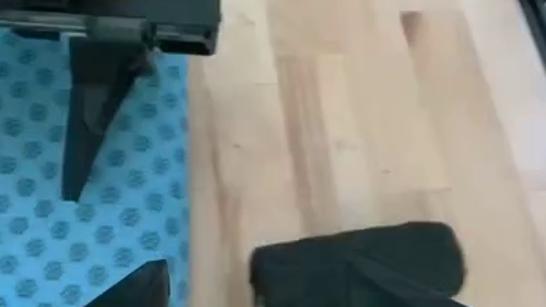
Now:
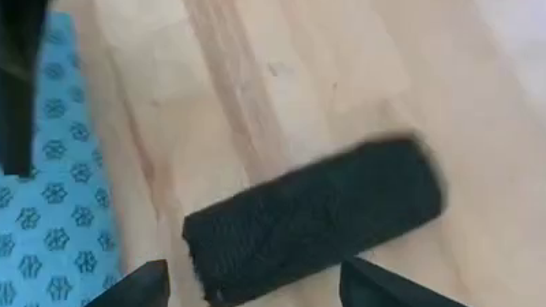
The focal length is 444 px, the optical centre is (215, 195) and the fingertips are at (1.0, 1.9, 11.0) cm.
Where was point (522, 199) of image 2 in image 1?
[518, 299]
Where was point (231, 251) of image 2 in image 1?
[285, 286]
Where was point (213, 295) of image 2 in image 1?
out of view
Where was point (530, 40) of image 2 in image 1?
[540, 176]
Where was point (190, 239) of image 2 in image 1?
[253, 268]
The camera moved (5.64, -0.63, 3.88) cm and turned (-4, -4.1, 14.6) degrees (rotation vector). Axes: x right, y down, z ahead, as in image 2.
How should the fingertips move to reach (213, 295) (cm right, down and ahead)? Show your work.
Same point in image 1: out of view, so can't triangulate
Estimated depth ~ 19.3 cm
Right of the camera = (x - centre x) * depth / focal length = (213 - 215) * 19.3 / 444 = -0.1 cm
Down from the camera = (y - centre y) * depth / focal length = (295 - 195) * 19.3 / 444 = 4.3 cm
Offset = (right, down, depth) - fingertips = (-0.1, 4.3, 19.3) - (1.0, 1.9, 11.0) = (-1.1, 2.4, 8.3) cm
Between the fingers? no
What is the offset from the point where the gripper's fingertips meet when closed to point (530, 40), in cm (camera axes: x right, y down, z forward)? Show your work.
Same point in image 1: (540, 176)
Lens distortion: small
Without the rotation = (540, 176) rotated by (4, 4.1, -14.6) degrees = (575, 52)
Shift in x = 575 - 530 = 45 px
Pixels from centre = 575 - 215 = 360 px
Depth = (focal length * move right - pixels from centre * move ahead) / shift = (444 * 5.64 - 360 * 3.88) / 45 = (2504.16 - 1396.8) / 45 = 1107.36 / 45 = 24.6 cm
Right of the camera ~ 17.7 cm
Down from the camera ~ -8.8 cm
Offset = (right, down, depth) - fingertips = (17.7, -8.8, 24.6) - (1.0, 1.9, 11.0) = (16.7, -10.7, 13.6) cm
Between the fingers? no
